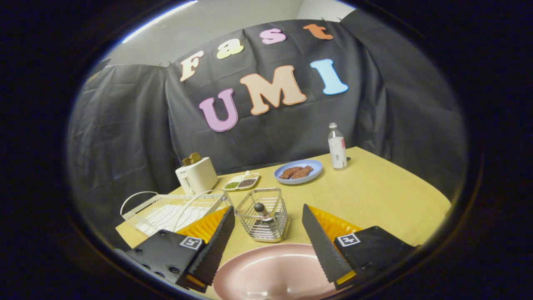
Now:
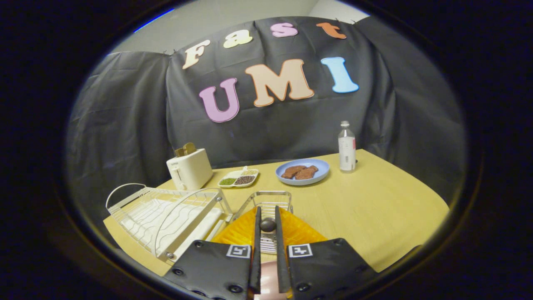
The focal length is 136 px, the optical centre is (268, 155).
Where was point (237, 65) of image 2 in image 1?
[232, 76]
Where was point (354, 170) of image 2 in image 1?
[346, 167]
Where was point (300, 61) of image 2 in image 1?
[291, 67]
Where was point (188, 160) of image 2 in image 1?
[195, 168]
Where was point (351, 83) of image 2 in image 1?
[340, 84]
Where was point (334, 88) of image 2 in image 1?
[324, 91]
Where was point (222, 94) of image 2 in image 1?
[220, 105]
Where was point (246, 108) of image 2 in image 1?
[244, 116]
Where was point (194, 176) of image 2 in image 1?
[201, 182]
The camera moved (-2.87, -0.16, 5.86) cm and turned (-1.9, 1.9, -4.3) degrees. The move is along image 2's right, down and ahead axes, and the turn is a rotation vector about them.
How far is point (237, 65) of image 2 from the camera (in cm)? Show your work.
In image 1: (232, 76)
Lens distortion: too large to triangulate
Estimated depth ~ 72.1 cm
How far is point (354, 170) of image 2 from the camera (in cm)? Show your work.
In image 1: (346, 167)
Lens distortion: too large to triangulate
Estimated depth ~ 43.1 cm
